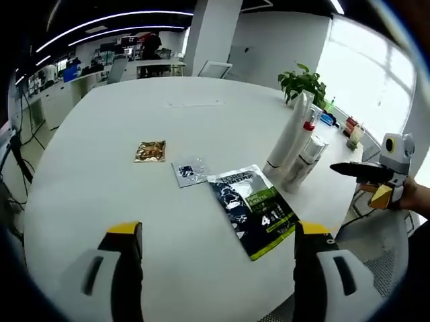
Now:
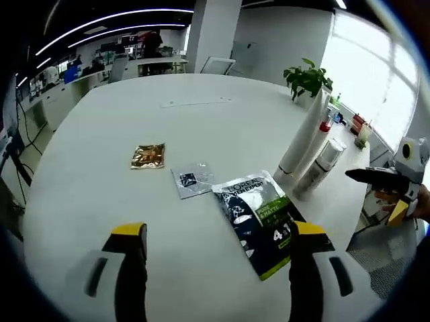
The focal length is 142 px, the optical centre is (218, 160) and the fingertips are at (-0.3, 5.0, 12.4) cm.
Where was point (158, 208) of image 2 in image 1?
[159, 196]
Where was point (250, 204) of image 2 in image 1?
[241, 193]
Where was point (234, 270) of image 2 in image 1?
[226, 250]
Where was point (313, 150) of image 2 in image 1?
[298, 147]
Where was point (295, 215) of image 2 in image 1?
[282, 204]
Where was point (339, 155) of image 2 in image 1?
[321, 150]
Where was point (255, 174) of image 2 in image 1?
[246, 168]
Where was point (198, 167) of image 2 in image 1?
[195, 161]
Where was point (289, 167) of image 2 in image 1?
[276, 161]
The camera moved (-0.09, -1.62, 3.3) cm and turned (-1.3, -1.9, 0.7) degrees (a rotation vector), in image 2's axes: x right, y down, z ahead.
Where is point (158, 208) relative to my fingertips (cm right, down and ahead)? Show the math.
In image 1: (159, 196)
Lens distortion: too large to triangulate
Estimated depth ~ 18.0 cm
Right of the camera ~ -8.4 cm
Down from the camera ~ 6.9 cm
From the fingertips = (right, down, depth) - fingertips = (-8.4, 6.9, 18.0) - (-0.3, 5.0, 12.4) = (-8.1, 1.9, 5.6) cm
Between the fingers? no
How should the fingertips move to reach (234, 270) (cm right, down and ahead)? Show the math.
In image 1: (226, 250)
Lens distortion: too large to triangulate
Estimated depth ~ 13.4 cm
Right of the camera ~ 2.0 cm
Down from the camera ~ 13.5 cm
From the fingertips = (right, down, depth) - fingertips = (2.0, 13.5, 13.4) - (-0.3, 5.0, 12.4) = (2.3, 8.5, 1.0) cm
Between the fingers? no
